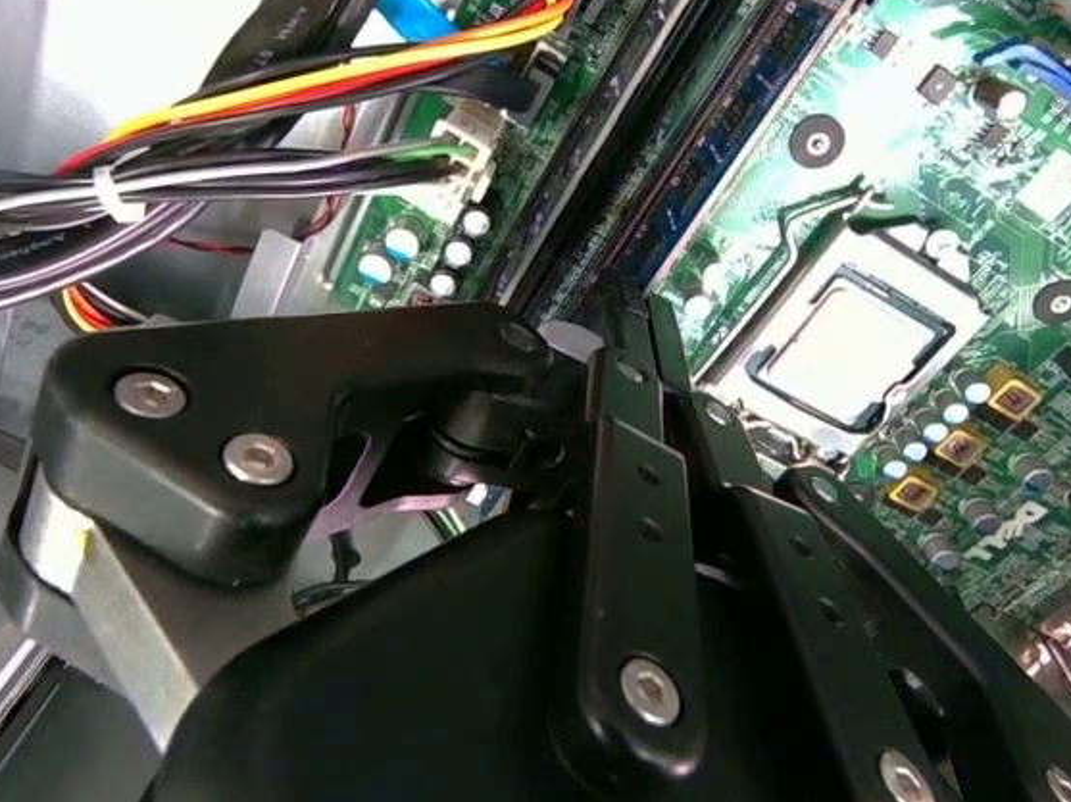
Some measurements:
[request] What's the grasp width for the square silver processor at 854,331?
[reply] 0.055 m
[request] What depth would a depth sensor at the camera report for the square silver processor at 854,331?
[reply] 0.187 m
